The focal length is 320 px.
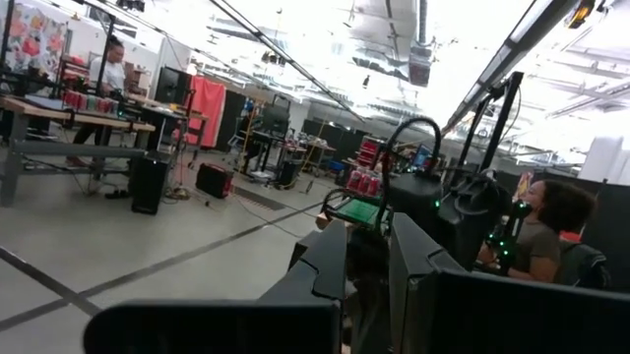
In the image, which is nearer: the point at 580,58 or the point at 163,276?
the point at 163,276

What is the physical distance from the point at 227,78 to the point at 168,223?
3512 millimetres

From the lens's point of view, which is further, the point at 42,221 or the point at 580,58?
the point at 580,58

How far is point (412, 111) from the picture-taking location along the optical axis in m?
5.48

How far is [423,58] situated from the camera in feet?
14.67

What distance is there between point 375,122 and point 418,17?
2.40 m

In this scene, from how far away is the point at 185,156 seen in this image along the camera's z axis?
5.65 m

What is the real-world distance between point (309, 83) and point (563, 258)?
4.77 metres

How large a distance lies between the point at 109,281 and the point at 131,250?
1.626ft

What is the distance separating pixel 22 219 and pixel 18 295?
108.8cm

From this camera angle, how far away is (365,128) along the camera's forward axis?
5.80 m

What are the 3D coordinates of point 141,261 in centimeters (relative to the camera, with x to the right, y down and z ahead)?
(-134.0, 62.1, 241.6)

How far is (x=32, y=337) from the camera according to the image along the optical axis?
148.1 cm

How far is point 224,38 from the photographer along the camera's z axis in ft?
18.23

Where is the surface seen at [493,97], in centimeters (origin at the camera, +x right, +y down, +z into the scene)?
(111.2, -51.6, 199.4)

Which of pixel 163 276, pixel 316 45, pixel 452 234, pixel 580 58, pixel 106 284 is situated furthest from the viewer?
pixel 316 45

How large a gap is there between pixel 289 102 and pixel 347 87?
1.09 metres

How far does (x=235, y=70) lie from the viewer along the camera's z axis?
5761 millimetres

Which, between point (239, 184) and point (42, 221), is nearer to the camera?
point (42, 221)

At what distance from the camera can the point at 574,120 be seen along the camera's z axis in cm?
457.0

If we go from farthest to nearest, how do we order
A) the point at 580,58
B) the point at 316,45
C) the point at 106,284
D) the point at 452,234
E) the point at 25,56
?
the point at 316,45, the point at 580,58, the point at 25,56, the point at 106,284, the point at 452,234

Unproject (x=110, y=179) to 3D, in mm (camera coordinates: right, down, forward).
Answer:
(-2461, -3, 3777)

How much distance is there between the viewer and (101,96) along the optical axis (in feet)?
10.90
